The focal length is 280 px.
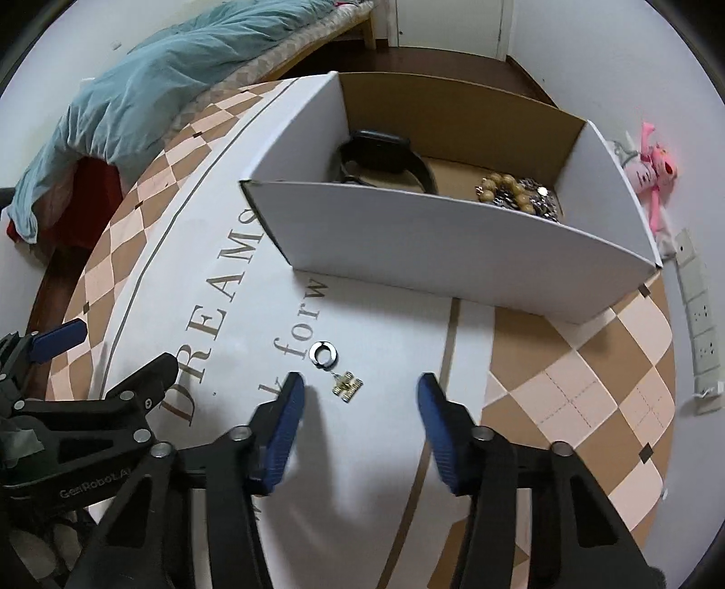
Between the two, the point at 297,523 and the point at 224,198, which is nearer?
the point at 297,523

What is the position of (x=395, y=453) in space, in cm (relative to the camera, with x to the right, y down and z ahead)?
(1.6, 6.7, 11.5)

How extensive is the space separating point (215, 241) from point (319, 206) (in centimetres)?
11.7

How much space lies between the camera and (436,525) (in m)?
0.10

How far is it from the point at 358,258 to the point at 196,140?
0.957ft

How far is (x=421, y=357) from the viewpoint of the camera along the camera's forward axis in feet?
0.43

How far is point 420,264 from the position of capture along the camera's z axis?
120mm

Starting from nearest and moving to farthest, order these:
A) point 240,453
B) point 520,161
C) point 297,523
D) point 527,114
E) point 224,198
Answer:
1. point 240,453
2. point 297,523
3. point 527,114
4. point 520,161
5. point 224,198

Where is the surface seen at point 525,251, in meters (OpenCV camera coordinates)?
(0.063, -0.021, 0.091)

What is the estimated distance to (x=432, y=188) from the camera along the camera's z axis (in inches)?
6.08

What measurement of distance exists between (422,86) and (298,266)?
5.52 inches

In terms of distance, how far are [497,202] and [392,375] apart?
0.418ft

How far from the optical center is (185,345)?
14.6 centimetres

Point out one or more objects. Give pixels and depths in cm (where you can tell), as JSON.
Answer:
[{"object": "pink plush toy", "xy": [652, 172]}, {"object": "dark ring", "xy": [324, 353]}, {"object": "white cardboard box", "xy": [453, 253], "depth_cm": 10.6}, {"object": "silvery chain", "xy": [541, 199]}, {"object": "little gold charm", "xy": [346, 386], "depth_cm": 12.8}, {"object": "black watch band", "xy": [385, 156]}]

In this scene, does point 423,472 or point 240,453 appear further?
point 423,472

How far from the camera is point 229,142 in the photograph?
230 mm

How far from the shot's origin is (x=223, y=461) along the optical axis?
62 millimetres

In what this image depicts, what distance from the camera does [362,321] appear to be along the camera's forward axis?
14.2cm
